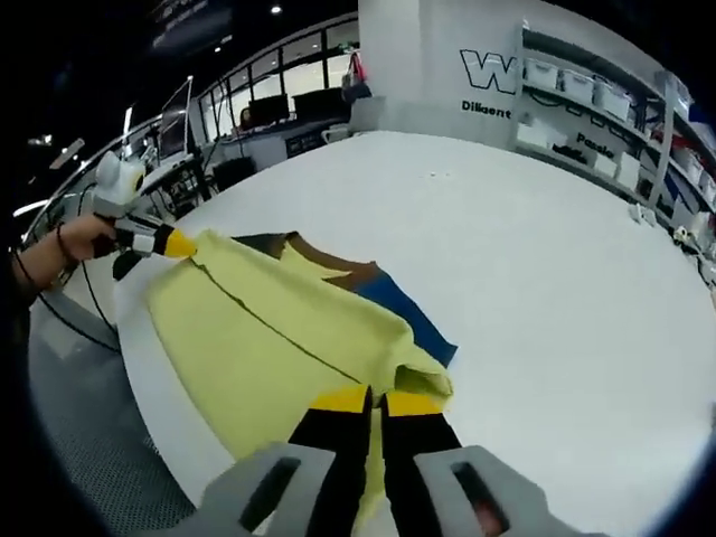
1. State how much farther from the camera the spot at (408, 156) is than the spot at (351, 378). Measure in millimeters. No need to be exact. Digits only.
431
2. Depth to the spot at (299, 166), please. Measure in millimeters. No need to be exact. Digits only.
573
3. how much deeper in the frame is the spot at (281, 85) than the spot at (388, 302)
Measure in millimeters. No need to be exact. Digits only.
2608
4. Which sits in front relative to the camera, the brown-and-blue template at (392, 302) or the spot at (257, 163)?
brown-and-blue template at (392, 302)
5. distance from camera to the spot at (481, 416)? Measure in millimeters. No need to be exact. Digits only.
126
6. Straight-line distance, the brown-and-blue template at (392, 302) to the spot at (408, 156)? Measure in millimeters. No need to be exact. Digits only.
531
